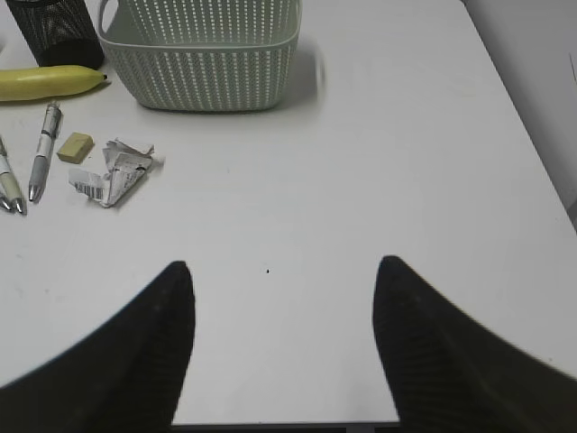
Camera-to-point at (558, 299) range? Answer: 36.1 cm
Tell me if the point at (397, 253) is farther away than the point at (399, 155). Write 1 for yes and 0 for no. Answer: 0
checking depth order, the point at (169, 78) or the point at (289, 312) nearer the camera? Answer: The point at (289, 312)
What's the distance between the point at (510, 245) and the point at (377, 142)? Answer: 16.4 cm
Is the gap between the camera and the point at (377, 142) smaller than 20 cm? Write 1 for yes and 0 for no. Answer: 0
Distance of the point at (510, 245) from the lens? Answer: 39.2 cm
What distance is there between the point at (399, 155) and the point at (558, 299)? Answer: 19.0 cm
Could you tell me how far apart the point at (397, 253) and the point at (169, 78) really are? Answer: 28.3 cm
